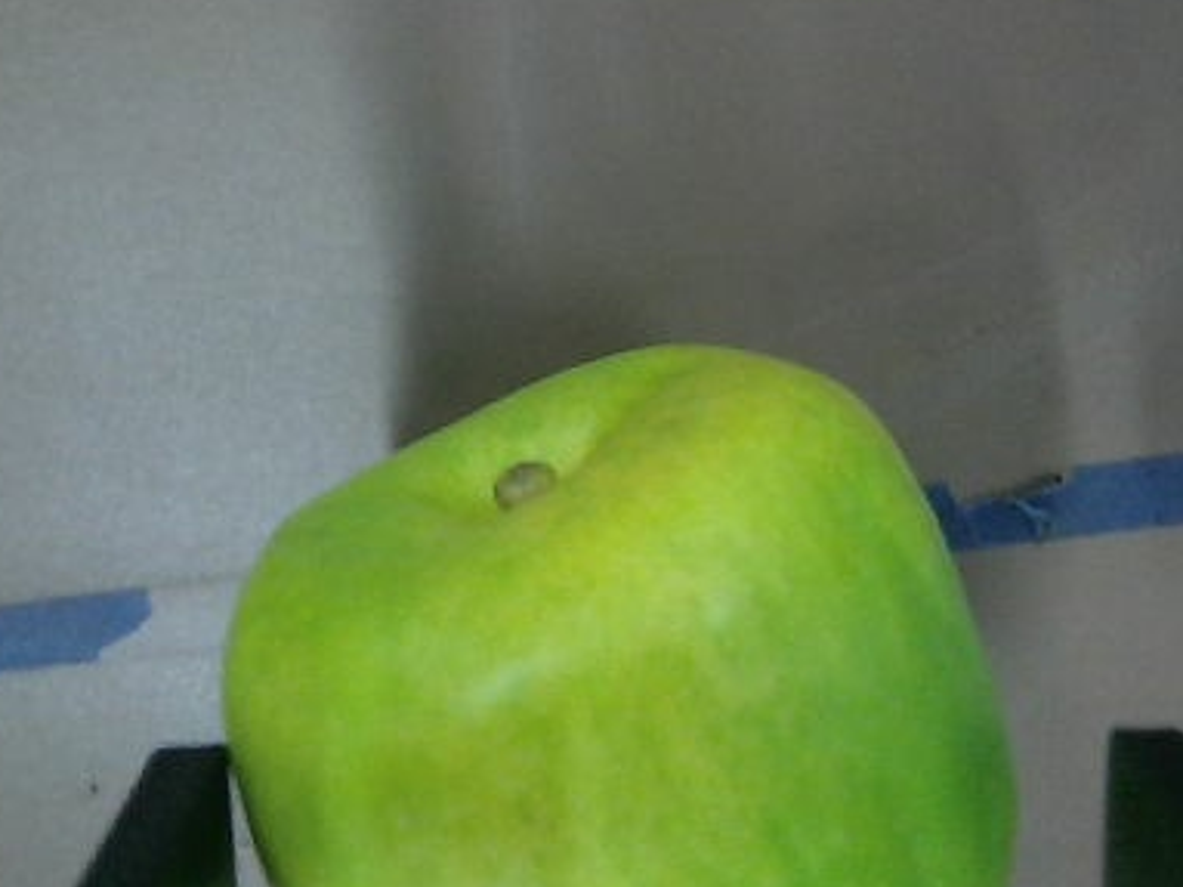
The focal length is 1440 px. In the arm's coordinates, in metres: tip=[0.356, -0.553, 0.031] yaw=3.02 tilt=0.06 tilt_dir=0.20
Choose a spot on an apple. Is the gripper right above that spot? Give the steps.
Apple: pixel (613, 700)
Going straight down, the gripper lands at: (658, 767)
Gap right in the picture ≈ -0.005 m
Gap up in the picture ≈ 0.024 m
Picture right, in the arm's axes = (cos(yaw), sin(yaw)) = (cos(3.02), sin(3.02)) = (-0.993, 0.121)
Picture up, in the arm's axes = (-sin(yaw), cos(yaw)) = (-0.121, -0.993)
Move = gap right × picture right + gap up × picture up = -0.005 × (-0.993, 0.121) + 0.024 × (-0.121, -0.993) = (0.002, -0.024) m
Target = tip + move = (0.356, -0.553) + (0.002, -0.024) = (0.358, -0.577) m
Length of the move = √(0.002² + (-0.024)²) = 0.024 m
Lined up (within 0.02 m)? 0.024 ≥ 0.02, so no
